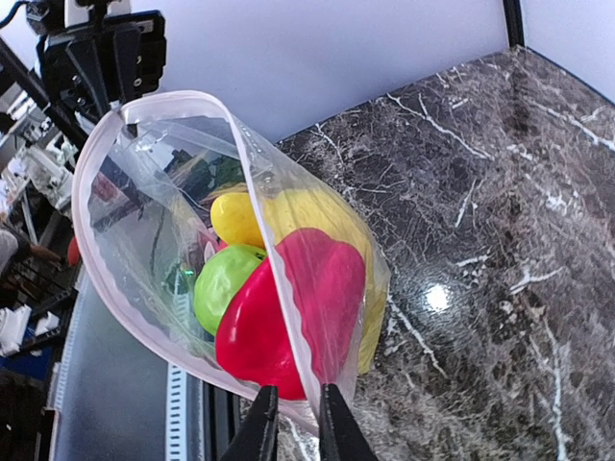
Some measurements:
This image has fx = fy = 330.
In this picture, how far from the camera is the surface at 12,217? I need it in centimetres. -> Looks like 258.4 cm.
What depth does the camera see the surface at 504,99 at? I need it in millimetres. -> Around 467 mm.
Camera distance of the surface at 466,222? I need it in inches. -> I'd estimate 14.8 in.
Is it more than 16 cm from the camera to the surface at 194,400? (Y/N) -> Y
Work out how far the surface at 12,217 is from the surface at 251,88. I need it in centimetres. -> About 353.4 cm.
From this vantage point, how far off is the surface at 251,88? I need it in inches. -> That's 24.8 in.
